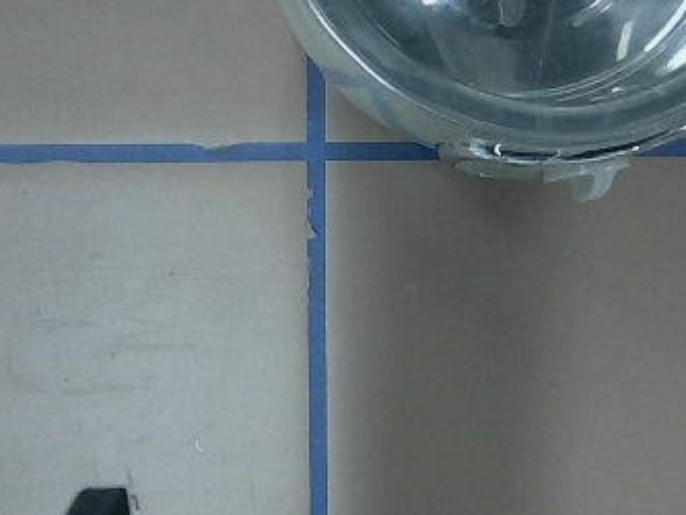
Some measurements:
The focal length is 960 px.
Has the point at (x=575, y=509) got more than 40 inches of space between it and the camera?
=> No
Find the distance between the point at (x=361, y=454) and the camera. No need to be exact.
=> The distance between the lens and the point at (x=361, y=454) is 21 inches.
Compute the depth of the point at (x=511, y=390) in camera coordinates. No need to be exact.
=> The distance from the camera to the point at (x=511, y=390) comes out to 21 inches.
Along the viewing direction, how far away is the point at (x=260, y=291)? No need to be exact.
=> The point at (x=260, y=291) has a depth from the camera of 21 inches.
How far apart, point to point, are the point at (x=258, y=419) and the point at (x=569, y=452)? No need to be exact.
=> A string stretched from the point at (x=258, y=419) to the point at (x=569, y=452) would measure 7 inches.
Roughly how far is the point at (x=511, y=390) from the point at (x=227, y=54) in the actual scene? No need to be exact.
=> The straight-line distance between the point at (x=511, y=390) and the point at (x=227, y=54) is 9 inches.
